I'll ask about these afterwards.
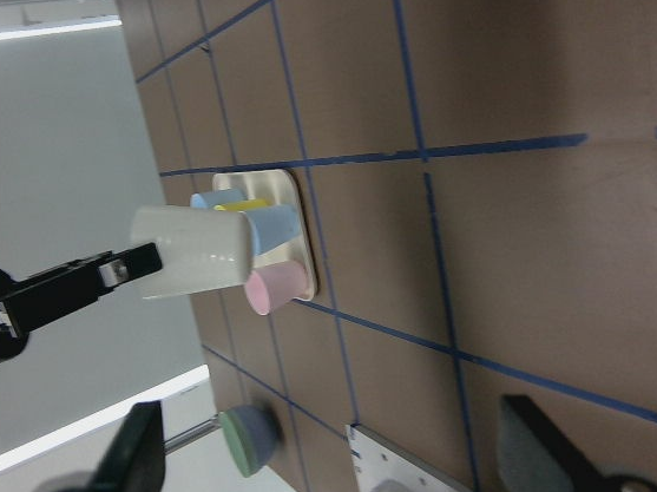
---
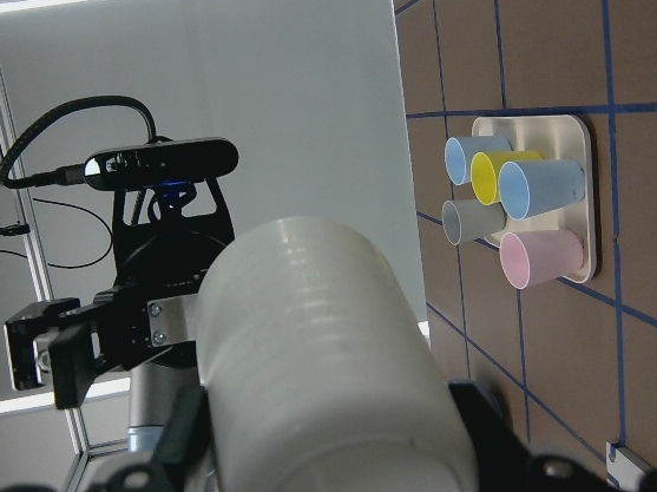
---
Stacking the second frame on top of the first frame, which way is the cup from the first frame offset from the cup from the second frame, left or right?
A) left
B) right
A) left
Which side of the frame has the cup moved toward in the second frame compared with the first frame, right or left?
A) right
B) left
A) right
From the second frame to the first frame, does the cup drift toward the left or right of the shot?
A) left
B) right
A) left
